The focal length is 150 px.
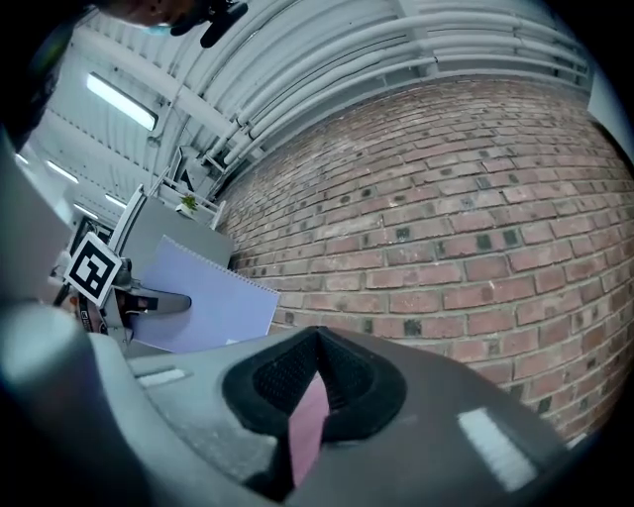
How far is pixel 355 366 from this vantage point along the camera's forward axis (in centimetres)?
6.6

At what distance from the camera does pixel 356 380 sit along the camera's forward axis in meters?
0.06

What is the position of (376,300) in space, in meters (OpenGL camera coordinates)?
(0.151, -0.118, -0.348)

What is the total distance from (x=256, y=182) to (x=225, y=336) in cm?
123.6

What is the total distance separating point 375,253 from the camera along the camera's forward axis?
1.294 feet

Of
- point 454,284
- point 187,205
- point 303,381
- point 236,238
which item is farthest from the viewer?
point 236,238

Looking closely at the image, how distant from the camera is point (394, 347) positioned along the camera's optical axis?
73 millimetres

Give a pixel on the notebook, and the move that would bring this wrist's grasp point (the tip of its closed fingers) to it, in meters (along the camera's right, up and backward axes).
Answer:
(204, 302), offset (-0.191, -0.035, -0.116)

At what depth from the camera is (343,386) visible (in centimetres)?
7.3

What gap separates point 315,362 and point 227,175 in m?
2.08

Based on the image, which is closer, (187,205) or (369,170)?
(369,170)

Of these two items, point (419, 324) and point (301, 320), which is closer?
point (419, 324)

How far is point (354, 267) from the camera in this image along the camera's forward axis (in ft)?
1.36

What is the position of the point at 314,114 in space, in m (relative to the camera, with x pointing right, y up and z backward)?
(-0.015, 1.321, -1.119)

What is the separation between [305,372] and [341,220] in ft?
1.53

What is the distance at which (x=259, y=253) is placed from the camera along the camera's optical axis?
71.6 cm

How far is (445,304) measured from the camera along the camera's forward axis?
0.26 m

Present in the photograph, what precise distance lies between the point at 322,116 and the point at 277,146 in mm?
511
